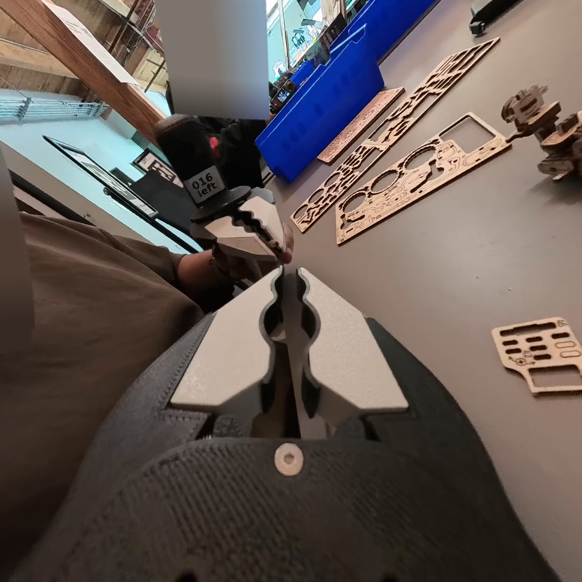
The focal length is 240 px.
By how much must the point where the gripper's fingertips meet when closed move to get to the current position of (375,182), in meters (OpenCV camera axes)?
(0.107, -0.123, 0.156)

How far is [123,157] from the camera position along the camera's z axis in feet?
14.235

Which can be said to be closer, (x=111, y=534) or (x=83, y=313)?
(x=111, y=534)

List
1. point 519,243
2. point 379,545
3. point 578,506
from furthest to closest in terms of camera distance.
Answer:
1. point 519,243
2. point 578,506
3. point 379,545

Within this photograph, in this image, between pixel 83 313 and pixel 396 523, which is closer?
pixel 396 523

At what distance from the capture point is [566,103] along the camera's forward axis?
18.4 cm

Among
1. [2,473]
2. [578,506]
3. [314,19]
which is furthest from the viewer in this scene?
[314,19]

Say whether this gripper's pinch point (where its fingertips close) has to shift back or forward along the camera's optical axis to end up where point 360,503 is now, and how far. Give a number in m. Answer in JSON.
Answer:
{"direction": "back", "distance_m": 0.109}

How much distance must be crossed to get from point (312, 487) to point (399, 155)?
35.9cm

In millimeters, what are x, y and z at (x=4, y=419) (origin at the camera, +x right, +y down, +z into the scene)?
(-154, 69, 132)

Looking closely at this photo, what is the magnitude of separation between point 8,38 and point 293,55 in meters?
3.827

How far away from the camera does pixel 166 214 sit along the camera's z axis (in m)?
1.209

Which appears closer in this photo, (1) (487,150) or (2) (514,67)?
(1) (487,150)

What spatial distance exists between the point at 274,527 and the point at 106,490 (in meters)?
0.035

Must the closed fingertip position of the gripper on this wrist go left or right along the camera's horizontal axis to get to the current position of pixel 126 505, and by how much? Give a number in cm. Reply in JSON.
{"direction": "left", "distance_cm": 2.9}

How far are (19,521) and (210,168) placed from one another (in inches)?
11.18

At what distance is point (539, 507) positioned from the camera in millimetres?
92

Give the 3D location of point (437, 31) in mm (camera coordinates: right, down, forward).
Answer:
(285, -507, 476)

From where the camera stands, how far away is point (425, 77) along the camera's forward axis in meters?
0.389

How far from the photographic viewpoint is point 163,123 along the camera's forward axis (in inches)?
8.67

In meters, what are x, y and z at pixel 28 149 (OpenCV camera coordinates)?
(-3.270, -1.765, 3.047)

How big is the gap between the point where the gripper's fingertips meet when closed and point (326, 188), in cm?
29.9

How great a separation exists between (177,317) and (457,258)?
0.865 ft

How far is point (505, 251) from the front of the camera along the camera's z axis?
6.07 inches

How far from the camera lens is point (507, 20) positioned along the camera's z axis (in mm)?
313

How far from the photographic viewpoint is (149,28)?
430.5cm

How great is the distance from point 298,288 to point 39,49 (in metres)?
5.654
